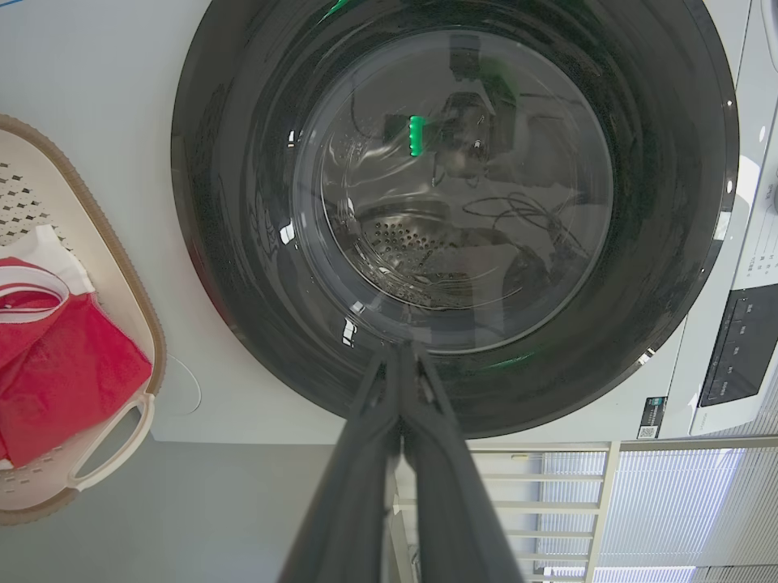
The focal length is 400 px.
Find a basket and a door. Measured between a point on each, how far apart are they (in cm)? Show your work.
Basket: at (121, 244), depth: about 39.6 cm
Door: at (243, 244), depth: about 34.7 cm
Offset across the image: about 14.8 cm
Depth offset = 39.6 - 34.7 = 4.9 cm
Straight-line distance = sqrt(offset across the image^2 + depth offset^2) = sqrt(14.8^2 + 4.9^2) = 15.6 cm
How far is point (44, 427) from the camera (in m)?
0.304
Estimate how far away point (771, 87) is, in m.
0.286
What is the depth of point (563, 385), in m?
0.383
